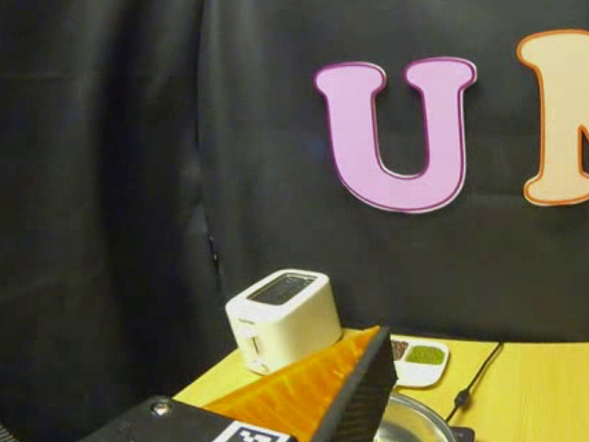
Estimate how far the point at (347, 408) lies from the point at (380, 110) in the physical scene. Give it in cm.
=> 66.8
If I drew a straight line from the point at (302, 58) to the point at (365, 230), how long would it be in cm?
=> 37.5
I'd like the distance from the camera to the point at (516, 167). Give it in cm.
=> 59.5
Could you estimate how far the point at (380, 105) is from the camera in cm?
=> 70.5
I need to know which is nearer the camera, the point at (355, 271) or the point at (380, 110).
=> point at (380, 110)
The point at (347, 408) is how far from the camera in cm?
=> 11.0
Estimate depth: the point at (302, 58). Give it in cm.
=> 77.5
I'd like the distance from the camera to the point at (365, 230). Give it in cm.
=> 79.8
